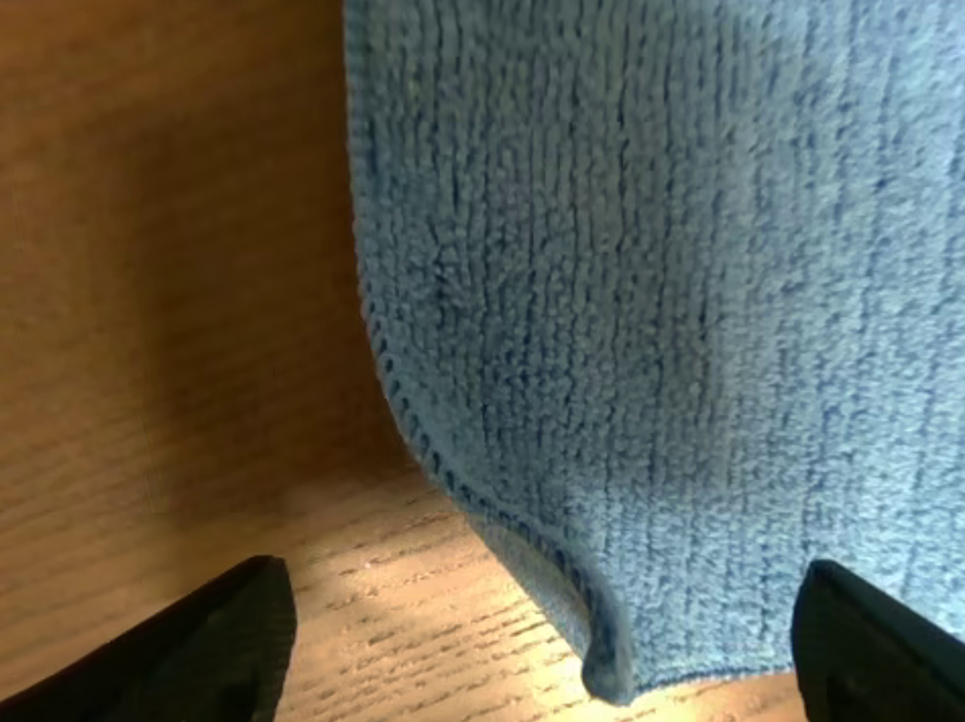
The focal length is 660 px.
**Question:** How far would my fingertips travel in a straight line to get to the blue cloth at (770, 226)? (Unit: inches)
**Answer:** 2.8 inches

